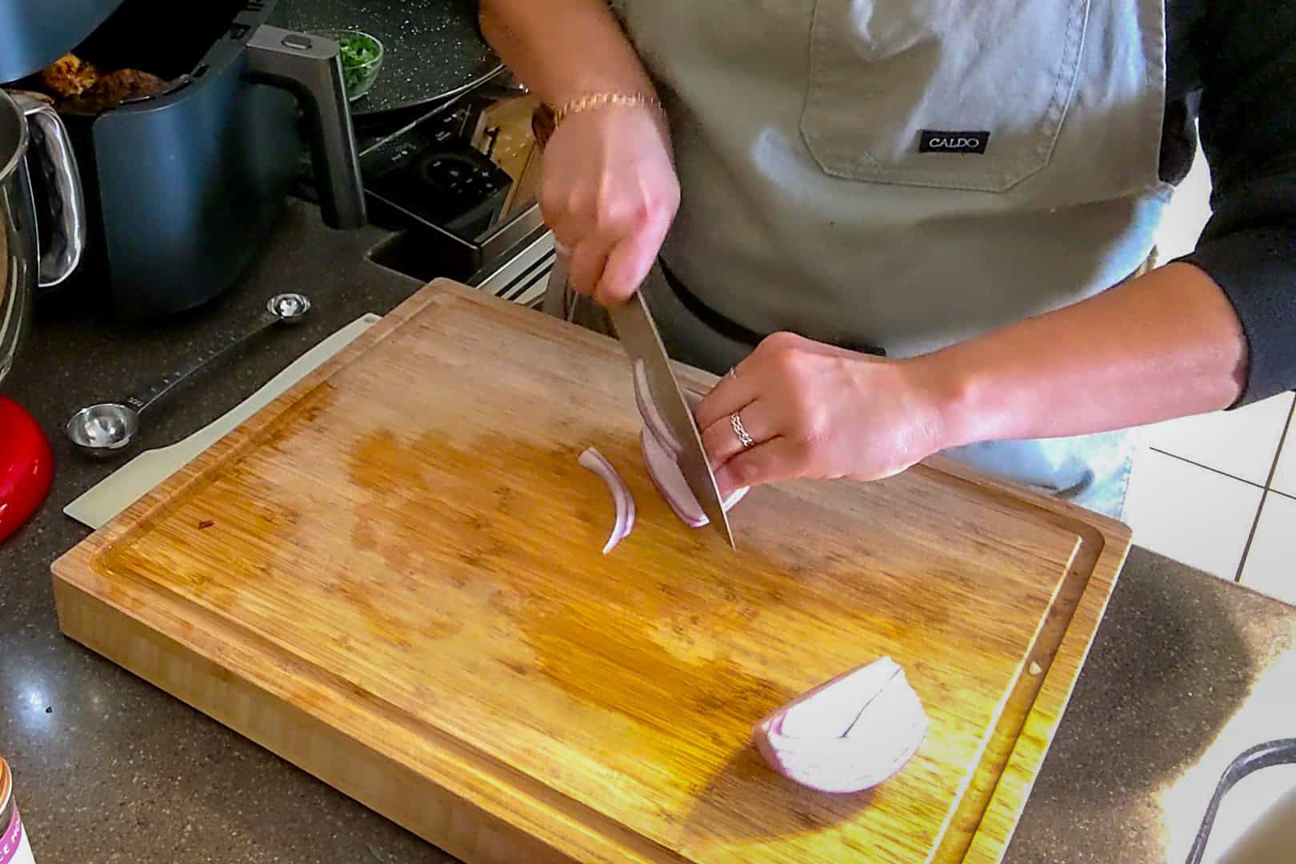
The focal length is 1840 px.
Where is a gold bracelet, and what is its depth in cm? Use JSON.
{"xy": [603, 102], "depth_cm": 102.2}
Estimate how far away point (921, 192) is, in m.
1.004
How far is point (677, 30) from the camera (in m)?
1.034
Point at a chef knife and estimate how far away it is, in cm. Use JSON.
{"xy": [670, 406], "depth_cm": 96.6}
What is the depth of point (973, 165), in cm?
99.0
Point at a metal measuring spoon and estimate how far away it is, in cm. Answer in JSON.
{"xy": [126, 414], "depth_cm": 104.6}
